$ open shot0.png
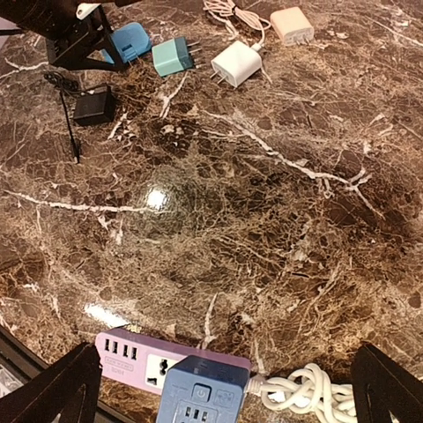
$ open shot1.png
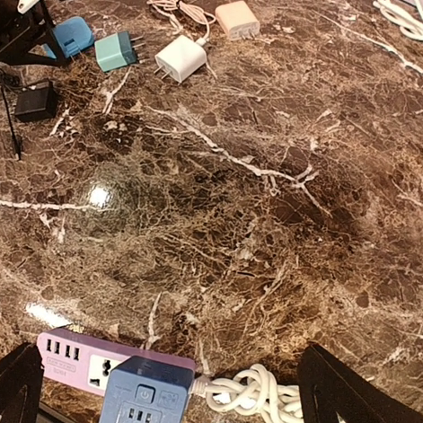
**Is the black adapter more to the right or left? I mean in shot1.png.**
Left.

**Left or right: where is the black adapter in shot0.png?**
Left.

